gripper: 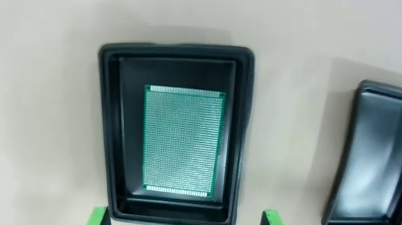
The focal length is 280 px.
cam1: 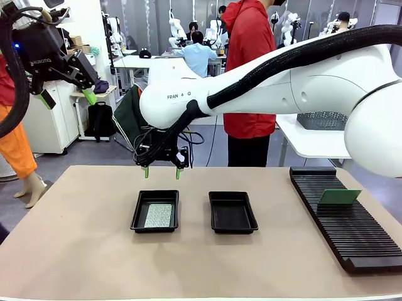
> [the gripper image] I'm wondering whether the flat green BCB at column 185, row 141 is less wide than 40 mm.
nope
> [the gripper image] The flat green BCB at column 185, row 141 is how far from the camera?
287 mm
